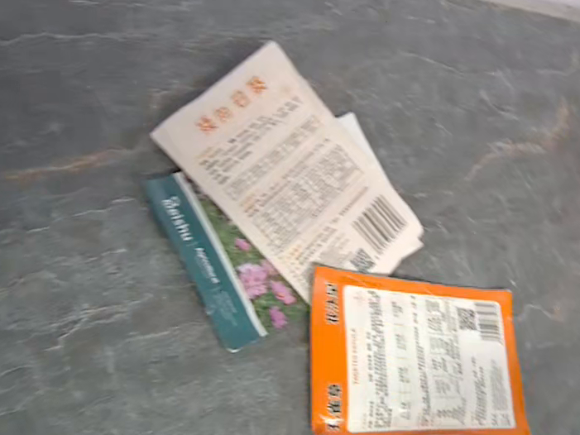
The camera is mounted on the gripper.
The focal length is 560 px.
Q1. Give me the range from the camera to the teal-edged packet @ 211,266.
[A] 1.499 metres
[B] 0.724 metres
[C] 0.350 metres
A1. C

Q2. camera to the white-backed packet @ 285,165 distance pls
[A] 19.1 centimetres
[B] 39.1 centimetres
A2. B

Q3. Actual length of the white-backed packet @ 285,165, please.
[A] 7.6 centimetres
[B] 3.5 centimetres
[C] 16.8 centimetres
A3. C

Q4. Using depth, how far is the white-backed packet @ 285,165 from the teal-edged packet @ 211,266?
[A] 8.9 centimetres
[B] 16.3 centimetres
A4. A

